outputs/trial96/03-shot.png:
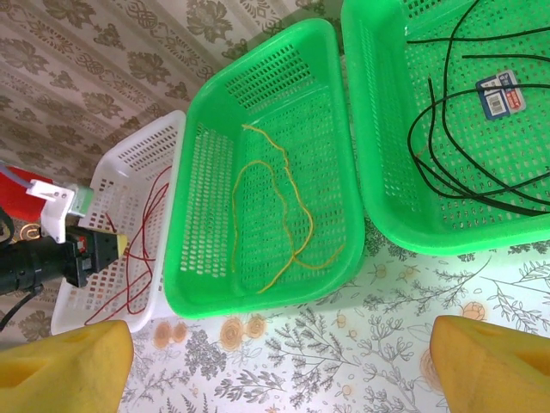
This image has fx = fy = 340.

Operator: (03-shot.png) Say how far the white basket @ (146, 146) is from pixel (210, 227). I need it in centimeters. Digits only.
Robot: 25.1
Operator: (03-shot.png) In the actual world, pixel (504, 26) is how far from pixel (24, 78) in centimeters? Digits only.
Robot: 72.0
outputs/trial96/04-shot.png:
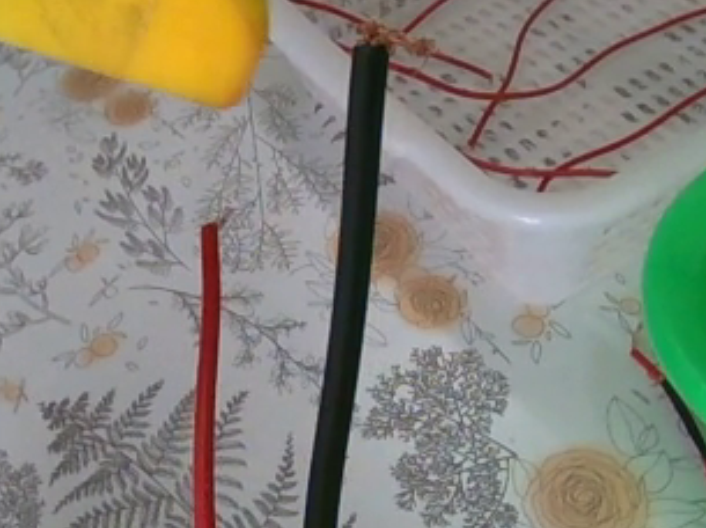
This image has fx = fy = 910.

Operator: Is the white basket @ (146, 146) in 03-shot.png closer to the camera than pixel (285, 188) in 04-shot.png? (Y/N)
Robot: N
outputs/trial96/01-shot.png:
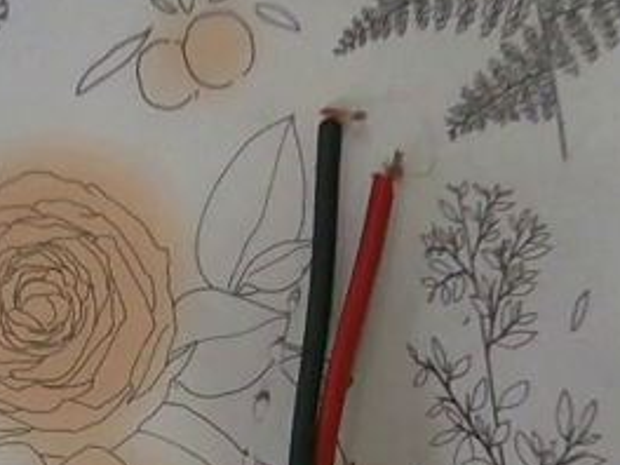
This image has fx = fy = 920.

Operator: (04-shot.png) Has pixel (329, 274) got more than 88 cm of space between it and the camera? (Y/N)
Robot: N
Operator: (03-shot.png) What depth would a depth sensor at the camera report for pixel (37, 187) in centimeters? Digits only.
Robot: 41.0
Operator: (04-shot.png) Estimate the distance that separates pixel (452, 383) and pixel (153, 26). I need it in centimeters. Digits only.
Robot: 24.9
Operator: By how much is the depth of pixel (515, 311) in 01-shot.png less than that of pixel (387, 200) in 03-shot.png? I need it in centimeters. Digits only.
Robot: 16.5
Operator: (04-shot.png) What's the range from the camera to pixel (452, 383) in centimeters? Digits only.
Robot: 36.2
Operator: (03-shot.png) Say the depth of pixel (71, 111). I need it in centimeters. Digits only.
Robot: 64.1
